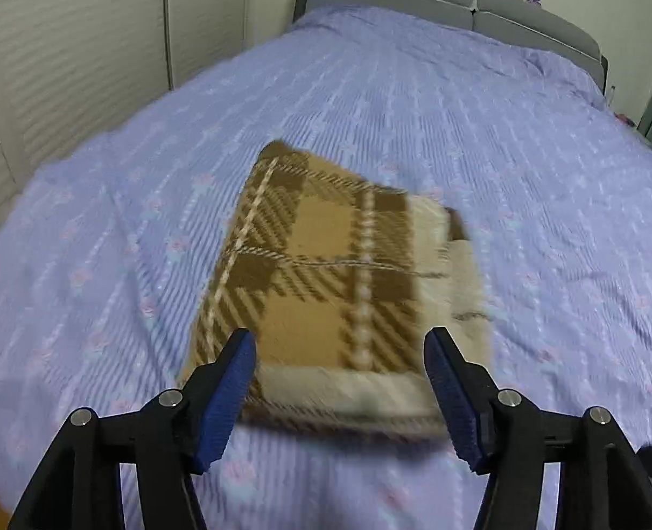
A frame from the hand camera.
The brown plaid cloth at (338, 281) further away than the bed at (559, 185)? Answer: no
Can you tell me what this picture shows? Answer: A black gripper with blue pads on its fingers reaches toward a folded brown and cream plaid cloth lying on a bed with a lavender cover and a grey headboard.
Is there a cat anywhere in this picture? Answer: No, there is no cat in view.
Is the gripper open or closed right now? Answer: It is open.
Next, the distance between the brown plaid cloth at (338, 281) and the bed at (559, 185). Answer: I get 44.1 cm.
